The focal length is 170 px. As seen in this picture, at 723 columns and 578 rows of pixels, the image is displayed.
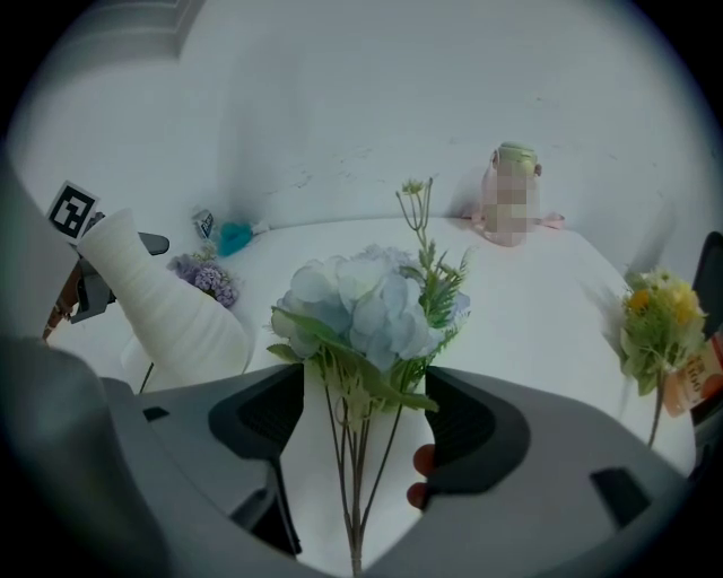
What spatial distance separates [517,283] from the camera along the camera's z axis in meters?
0.201

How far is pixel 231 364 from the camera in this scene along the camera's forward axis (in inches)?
6.42

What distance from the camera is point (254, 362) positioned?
18.0 centimetres

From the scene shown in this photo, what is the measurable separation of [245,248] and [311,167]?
0.309 meters

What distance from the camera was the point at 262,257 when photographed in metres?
0.387

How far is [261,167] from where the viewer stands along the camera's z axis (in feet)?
1.329

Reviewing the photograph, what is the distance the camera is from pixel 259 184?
0.445m

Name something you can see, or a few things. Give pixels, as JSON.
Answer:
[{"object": "vase", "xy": [170, 304]}]

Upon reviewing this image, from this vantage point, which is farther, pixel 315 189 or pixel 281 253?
pixel 315 189

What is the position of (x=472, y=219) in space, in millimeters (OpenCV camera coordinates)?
(255, -155, 344)

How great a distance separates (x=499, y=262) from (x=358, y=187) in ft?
1.182

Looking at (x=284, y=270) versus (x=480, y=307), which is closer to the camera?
(x=480, y=307)

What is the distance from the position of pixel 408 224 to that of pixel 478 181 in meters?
0.200

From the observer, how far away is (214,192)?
1.565ft

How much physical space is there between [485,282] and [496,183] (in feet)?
0.572

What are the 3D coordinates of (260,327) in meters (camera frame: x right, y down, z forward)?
(-0.147, 0.060, 0.219)

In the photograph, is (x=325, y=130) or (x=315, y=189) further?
(x=315, y=189)

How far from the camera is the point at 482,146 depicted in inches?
10.34
